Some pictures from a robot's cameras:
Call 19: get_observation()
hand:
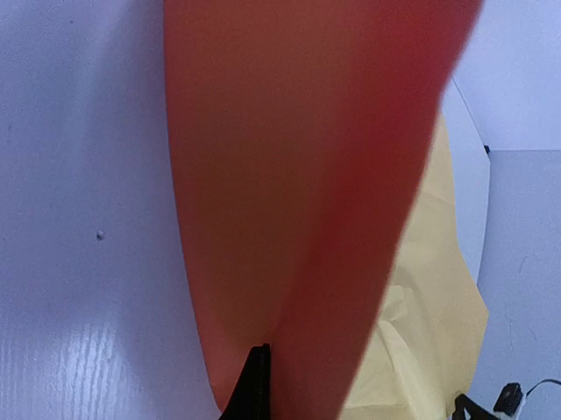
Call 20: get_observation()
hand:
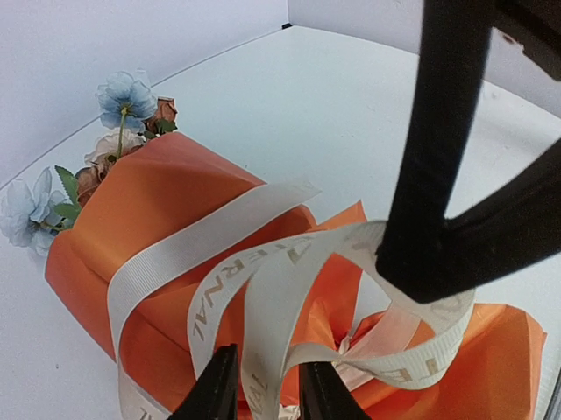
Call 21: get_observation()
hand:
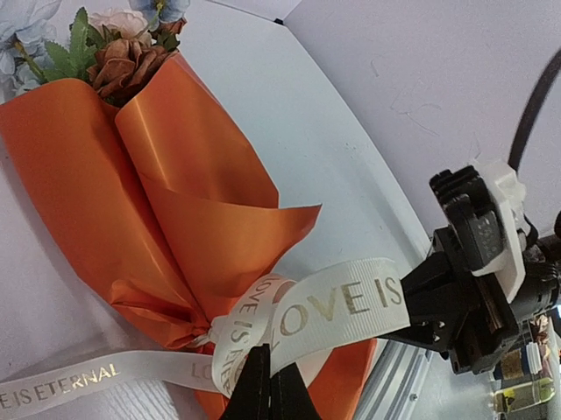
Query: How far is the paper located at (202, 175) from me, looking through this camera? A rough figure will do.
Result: Around 16 cm.
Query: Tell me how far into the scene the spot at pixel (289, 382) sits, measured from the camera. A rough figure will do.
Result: Around 7 cm.
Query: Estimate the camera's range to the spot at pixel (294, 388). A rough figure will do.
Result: Around 7 cm.
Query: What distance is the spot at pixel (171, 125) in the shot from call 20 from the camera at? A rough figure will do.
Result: Around 30 cm.
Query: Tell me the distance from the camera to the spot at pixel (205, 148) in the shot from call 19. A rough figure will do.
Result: Around 13 cm.
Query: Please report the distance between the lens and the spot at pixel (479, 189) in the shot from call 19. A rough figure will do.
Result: Around 54 cm.
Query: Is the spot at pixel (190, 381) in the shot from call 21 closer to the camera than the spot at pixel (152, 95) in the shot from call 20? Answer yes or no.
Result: Yes.
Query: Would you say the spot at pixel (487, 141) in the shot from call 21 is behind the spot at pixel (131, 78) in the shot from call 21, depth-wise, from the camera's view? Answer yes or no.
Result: Yes.
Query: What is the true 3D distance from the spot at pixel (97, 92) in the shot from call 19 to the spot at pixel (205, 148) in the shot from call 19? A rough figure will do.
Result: Around 6 cm.
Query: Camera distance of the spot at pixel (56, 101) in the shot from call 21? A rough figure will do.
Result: Around 13 cm.
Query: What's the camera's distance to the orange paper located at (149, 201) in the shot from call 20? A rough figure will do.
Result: Around 15 cm.
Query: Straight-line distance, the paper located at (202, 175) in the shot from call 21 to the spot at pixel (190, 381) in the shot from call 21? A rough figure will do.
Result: Around 13 cm.
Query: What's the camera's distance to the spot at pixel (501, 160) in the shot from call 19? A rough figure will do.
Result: Around 65 cm.
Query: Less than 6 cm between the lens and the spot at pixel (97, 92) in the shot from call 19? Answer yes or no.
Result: No.
